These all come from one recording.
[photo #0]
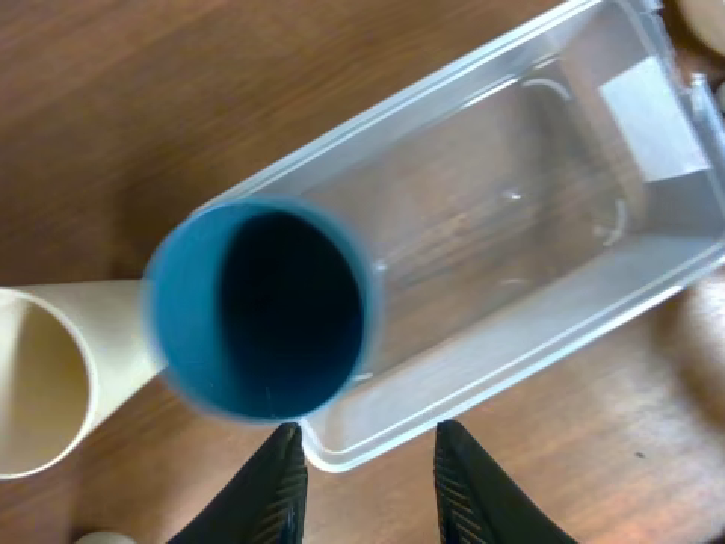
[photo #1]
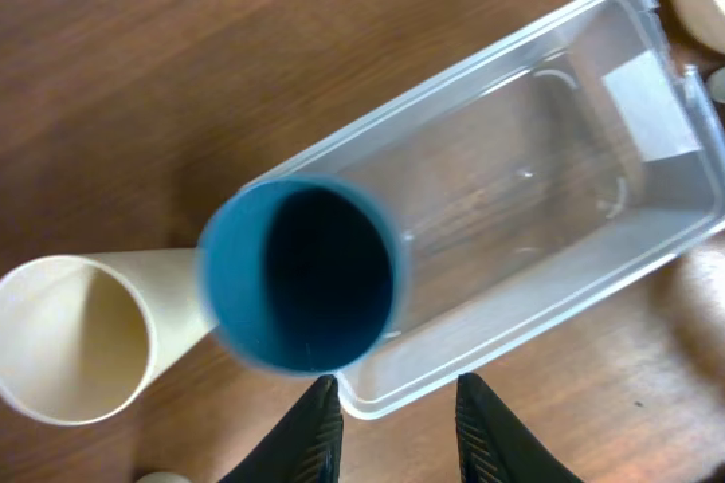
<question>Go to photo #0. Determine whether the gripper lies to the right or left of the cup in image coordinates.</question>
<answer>right</answer>
